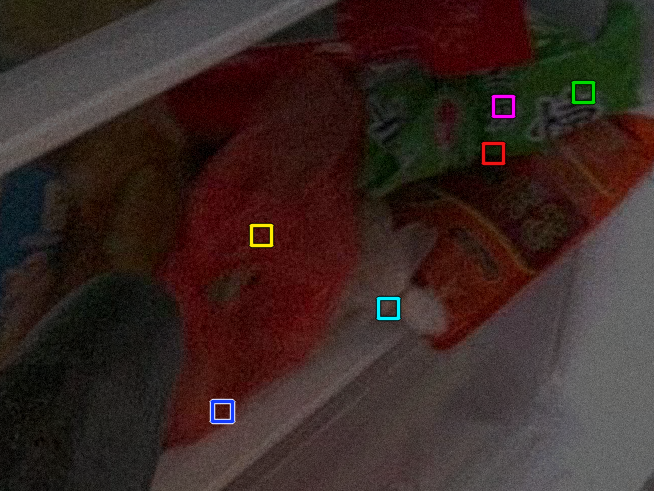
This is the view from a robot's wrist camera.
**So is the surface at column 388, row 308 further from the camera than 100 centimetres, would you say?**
Nope

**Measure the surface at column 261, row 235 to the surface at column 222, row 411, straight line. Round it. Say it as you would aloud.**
Nine centimetres

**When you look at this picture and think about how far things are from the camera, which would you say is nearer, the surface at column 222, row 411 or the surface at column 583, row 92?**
The surface at column 222, row 411

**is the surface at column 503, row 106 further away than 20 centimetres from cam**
Yep

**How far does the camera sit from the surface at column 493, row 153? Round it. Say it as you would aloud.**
Forty-seven centimetres

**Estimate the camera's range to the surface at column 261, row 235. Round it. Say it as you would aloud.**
Thirty-nine centimetres

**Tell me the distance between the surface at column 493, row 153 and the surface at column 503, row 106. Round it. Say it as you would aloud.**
Three centimetres

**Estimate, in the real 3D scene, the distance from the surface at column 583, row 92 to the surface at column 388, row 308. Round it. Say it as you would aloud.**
Seventeen centimetres

